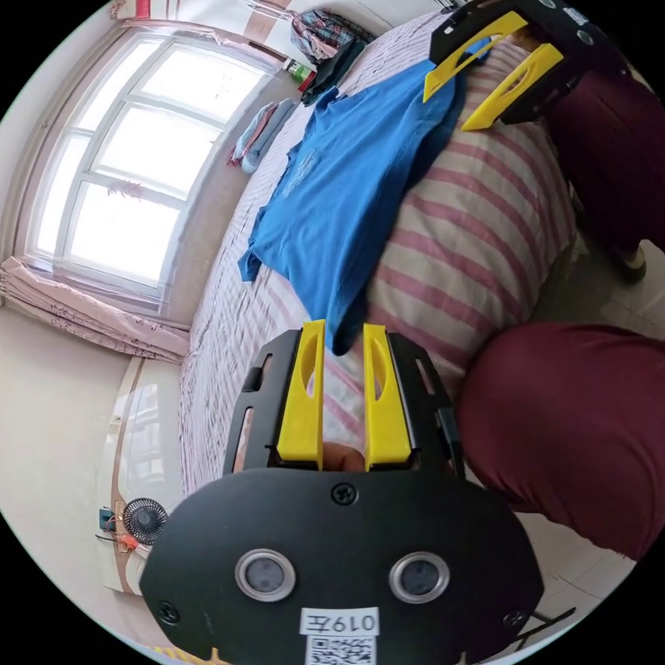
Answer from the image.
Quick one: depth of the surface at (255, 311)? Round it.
The camera is 65 cm from the surface at (255, 311).
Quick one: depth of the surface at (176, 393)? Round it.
The camera is 221 cm from the surface at (176, 393).
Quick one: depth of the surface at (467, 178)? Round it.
The camera is 18 cm from the surface at (467, 178).
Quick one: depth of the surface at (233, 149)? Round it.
The camera is 196 cm from the surface at (233, 149).
